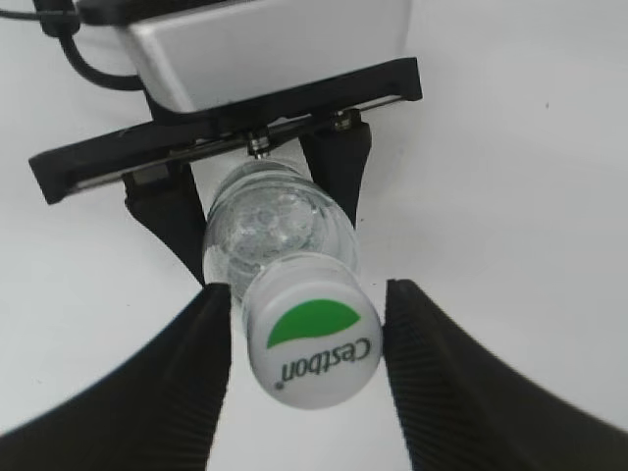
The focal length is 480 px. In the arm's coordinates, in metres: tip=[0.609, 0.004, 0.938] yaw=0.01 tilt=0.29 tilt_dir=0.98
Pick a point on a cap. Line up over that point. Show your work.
Cap: at (311, 335)
Where the gripper would land: (311, 318)
Gap right in the image ≈ -0.003 m
Gap up in the image ≈ 0.003 m
Image right, in the arm's axes = (cos(yaw), sin(yaw)) = (cos(0.01), sin(0.01)) = (1.000, 0.010)
Image up, in the arm's axes = (-sin(yaw), cos(yaw)) = (-0.010, 1.000)
Move = gap right × image right + gap up × image up = -0.003 × (1.000, 0.010) + 0.003 × (-0.010, 1.000) = (-0.003, 0.003) m
New position = tip + move = (0.609, 0.004) + (-0.003, 0.003) = (0.606, 0.007) m
Length of the move = √((-0.003)² + 0.003²) = 0.004 m
Already lined up (within 0.02 m)? 0.004 < 0.02, so yes
